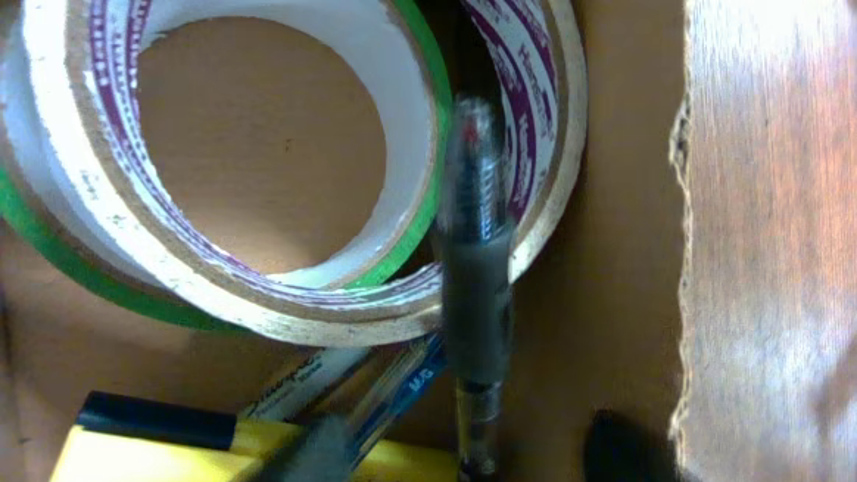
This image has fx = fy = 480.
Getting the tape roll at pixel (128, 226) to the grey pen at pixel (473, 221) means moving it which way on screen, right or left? right
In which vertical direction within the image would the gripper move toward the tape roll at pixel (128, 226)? up
